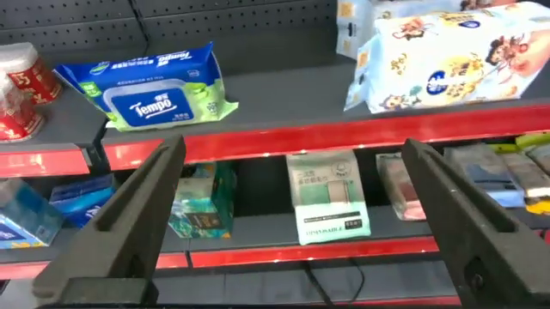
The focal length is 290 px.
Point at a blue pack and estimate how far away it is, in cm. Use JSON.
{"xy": [146, 81], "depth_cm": 34.7}
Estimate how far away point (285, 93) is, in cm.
44.2
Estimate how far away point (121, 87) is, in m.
0.350
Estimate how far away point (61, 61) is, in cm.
56.3
